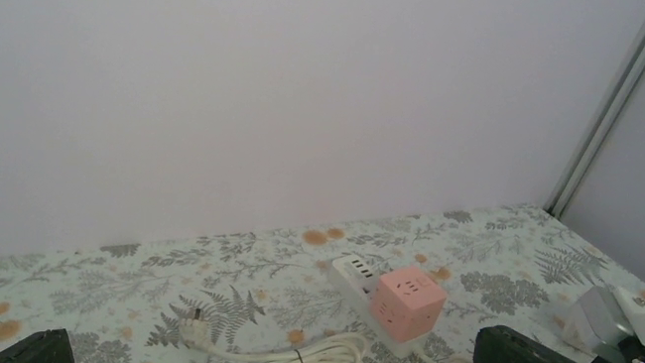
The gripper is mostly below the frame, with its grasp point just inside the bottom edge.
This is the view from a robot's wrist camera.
How far ahead along the tool axis is the small pink plug near (407,299) from the TCP?
(1) 5.2 in (2) 12.8 in (3) 3.3 in (4) 8.2 in
Answer:
(2)
Whether the small pink plug near (407,299) is to the gripper's right.
(1) Yes (2) No
Answer:
(1)
